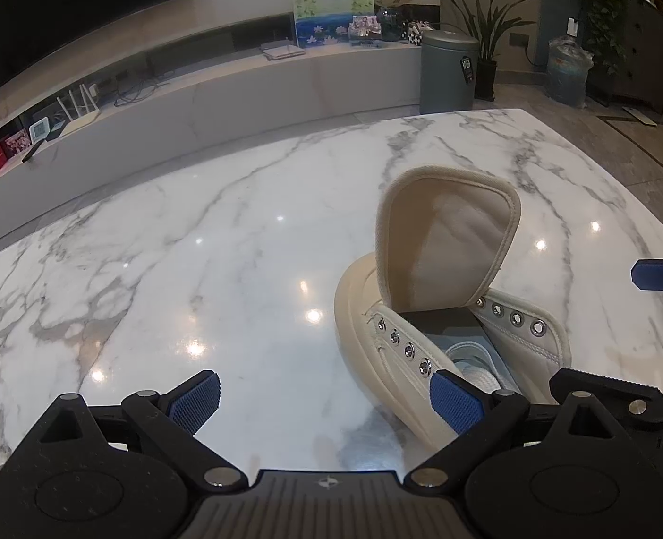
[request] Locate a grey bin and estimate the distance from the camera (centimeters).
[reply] (449, 70), 122.0 cm
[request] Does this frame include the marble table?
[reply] Yes.
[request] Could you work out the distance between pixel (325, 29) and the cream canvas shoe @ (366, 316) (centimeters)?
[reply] Roughly 158.8 cm.
